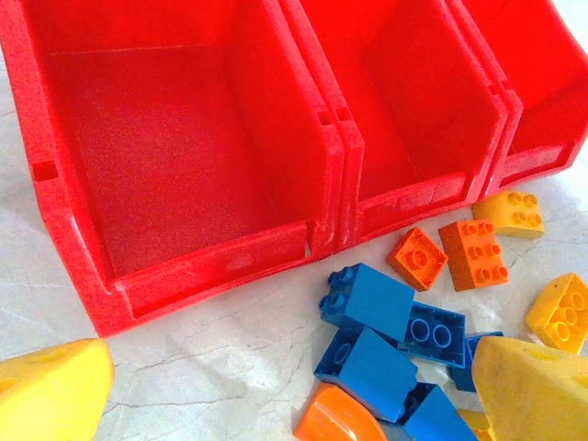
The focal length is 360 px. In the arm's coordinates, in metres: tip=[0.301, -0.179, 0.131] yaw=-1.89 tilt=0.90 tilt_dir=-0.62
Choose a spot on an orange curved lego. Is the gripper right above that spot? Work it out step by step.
Orange curved lego: at (333, 415)
Where the gripper would land: (216, 363)
Error right in the picture ≈ 0.061 m
Error up in the picture ≈ -0.026 m
Picture right, in the arm's axes = (cos(yaw), sin(yaw)) = (cos(-1.89), sin(-1.89)) = (-0.314, -0.949)
Picture up, in the arm's axes = (-sin(yaw), cos(yaw)) = (0.949, -0.314)
Move = error right · picture right + error up · picture up = 0.061 · (-0.314, -0.949) + (-0.026) · (0.949, -0.314) = (-0.044, -0.050) m
Goal = tip + move = (0.301, -0.179) + (-0.044, -0.050) = (0.257, -0.229) m
Distance to move = √((-0.044)² + (-0.050)²) = 0.067 m
Lined up (within 0.02 m)? 0.067 ≥ 0.02, so no
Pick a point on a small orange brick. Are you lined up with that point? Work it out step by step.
Small orange brick: at (476, 265)
Where the gripper would land: (216, 363)
Error right in the picture ≈ 0.169 m
Error up in the picture ≈ 0.061 m
Picture right, in the arm's axes = (cos(yaw), sin(yaw)) = (cos(-1.89), sin(-1.89)) = (-0.314, -0.949)
Picture up, in the arm's axes = (-sin(yaw), cos(yaw)) = (0.949, -0.314)
Move = error right · picture right + error up · picture up = 0.169 · (-0.314, -0.949) + 0.061 · (0.949, -0.314) = (0.005, -0.180) m
Goal = tip + move = (0.301, -0.179) + (0.005, -0.180) = (0.306, -0.359) m
Distance to move = √(0.005² + (-0.180)²) = 0.180 m
Lined up (within 0.02 m)? 0.180 ≥ 0.02, so no
